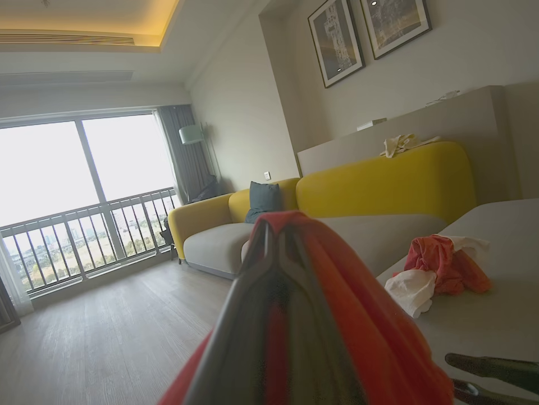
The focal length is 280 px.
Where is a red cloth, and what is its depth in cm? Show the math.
Location: (431, 255)
Endpoints: (435, 285), (461, 250)
Span in the image = √((461 - 435)² + (285 - 250)²) = 44 px
True span ≈ 9.4 cm
Distance = focal length · true span / span in the image = 280 · 9.4 / 44 = 59.8 cm
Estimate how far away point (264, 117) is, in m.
2.702
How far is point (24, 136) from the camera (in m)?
2.908
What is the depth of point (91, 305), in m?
2.447
